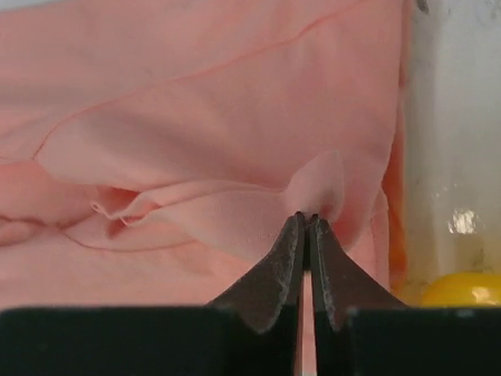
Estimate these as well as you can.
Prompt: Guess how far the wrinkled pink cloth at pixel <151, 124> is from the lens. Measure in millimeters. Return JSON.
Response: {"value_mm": 263}

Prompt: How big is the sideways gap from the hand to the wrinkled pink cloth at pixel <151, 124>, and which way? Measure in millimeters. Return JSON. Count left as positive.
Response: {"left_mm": 95}

